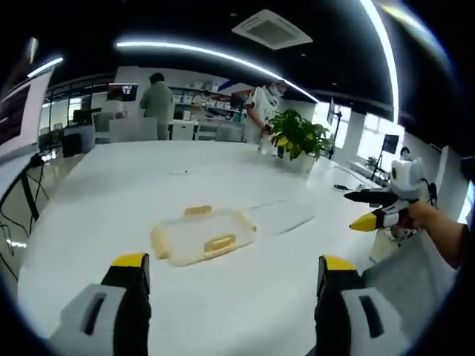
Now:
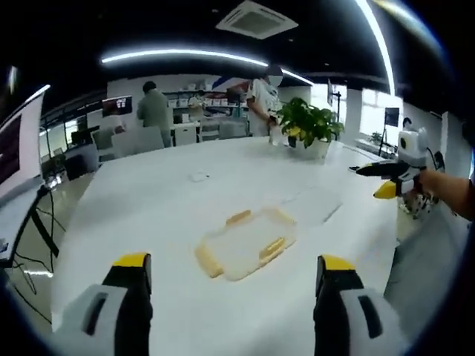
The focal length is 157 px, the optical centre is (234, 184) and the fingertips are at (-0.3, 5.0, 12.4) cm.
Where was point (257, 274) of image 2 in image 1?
[203, 265]
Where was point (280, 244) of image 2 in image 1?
[229, 242]
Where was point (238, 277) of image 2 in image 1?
[181, 264]
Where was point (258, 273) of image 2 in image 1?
[203, 264]
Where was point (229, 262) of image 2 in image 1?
[177, 249]
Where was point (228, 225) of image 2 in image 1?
[186, 216]
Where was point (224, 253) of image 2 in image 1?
[175, 240]
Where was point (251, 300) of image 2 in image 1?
[187, 287]
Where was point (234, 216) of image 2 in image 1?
[192, 208]
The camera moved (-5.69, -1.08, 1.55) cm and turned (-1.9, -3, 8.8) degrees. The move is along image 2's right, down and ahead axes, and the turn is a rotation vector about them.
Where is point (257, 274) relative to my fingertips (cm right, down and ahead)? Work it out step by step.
Match in image 1: (203, 265)
Lens distortion: too large to triangulate
Depth by eye ≈ 21.2 cm
Right of the camera ≈ 3.6 cm
Down from the camera ≈ 14.0 cm
Offset = (right, down, depth) - fingertips = (3.6, 14.0, 21.2) - (-0.3, 5.0, 12.4) = (3.9, 9.0, 8.8) cm
Between the fingers? no
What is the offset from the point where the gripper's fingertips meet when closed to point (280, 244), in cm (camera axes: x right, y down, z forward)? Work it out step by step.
Match in image 1: (229, 242)
Lens distortion: too large to triangulate
Depth by eye ≈ 24.2 cm
Right of the camera ≈ 7.8 cm
Down from the camera ≈ 10.1 cm
Offset = (right, down, depth) - fingertips = (7.8, 10.1, 24.2) - (-0.3, 5.0, 12.4) = (8.1, 5.1, 11.8) cm
Between the fingers? no
